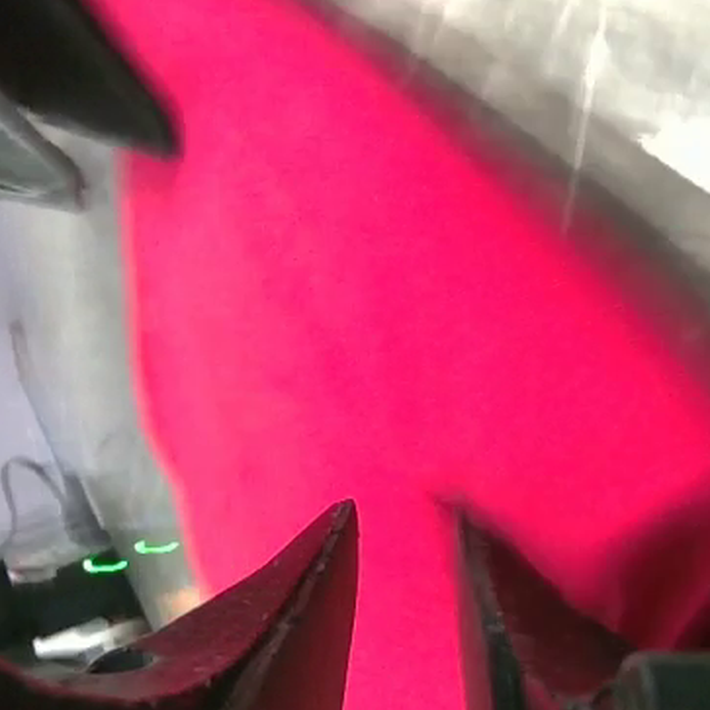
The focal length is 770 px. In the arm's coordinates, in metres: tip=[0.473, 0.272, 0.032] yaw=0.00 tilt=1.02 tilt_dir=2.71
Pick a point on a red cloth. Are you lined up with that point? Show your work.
Red cloth: at (364, 329)
Spot straight below the gripper: (434, 508)
Offset right in the picture ≈ -0.026 m
Offset up in the picture ≈ 0.030 m
Picture right, in the arm's axes = (cos(yaw), sin(yaw)) = (cos(0.00), sin(0.00)) = (1.000, 0.000)
Picture up, in the arm's axes = (-sin(yaw), cos(yaw)) = (0.000, 1.000)
Move = offset right · picture right + offset up · picture up = -0.026 · (1.000, 0.000) + 0.030 · (0.000, 1.000) = (-0.026, 0.030) m
New position = tip + move = (0.473, 0.272) + (-0.026, 0.030) = (0.447, 0.302) m
Distance to move = √((-0.026)² + 0.030²) = 0.040 m
Lined up (within 0.02 m)? 0.040 ≥ 0.02, so no
